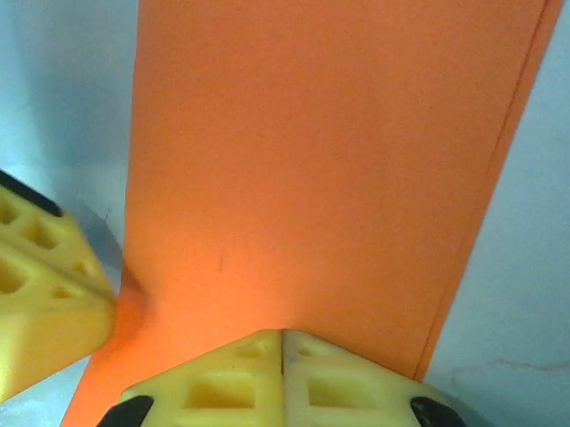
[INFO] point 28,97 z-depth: 189mm.
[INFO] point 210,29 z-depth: 103mm.
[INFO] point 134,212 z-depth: 137mm.
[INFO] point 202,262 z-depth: 115mm.
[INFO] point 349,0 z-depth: 77mm.
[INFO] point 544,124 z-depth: 60mm.
